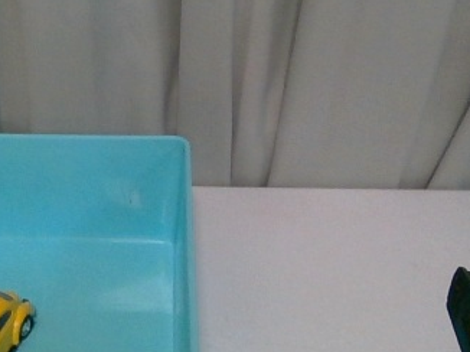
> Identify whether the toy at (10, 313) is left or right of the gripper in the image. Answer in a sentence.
With the gripper as reference, the toy at (10, 313) sits to the left.
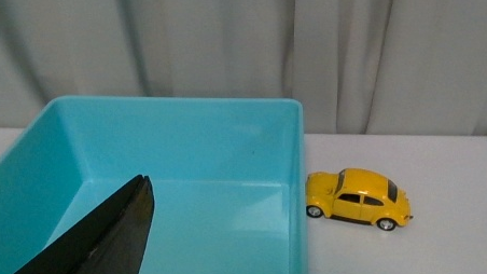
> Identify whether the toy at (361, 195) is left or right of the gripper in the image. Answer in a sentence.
With the gripper as reference, the toy at (361, 195) sits to the right.
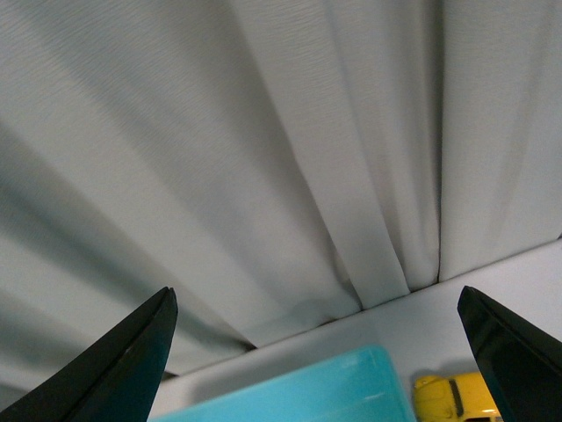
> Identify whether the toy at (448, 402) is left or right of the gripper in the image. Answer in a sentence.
With the gripper as reference, the toy at (448, 402) sits to the right.
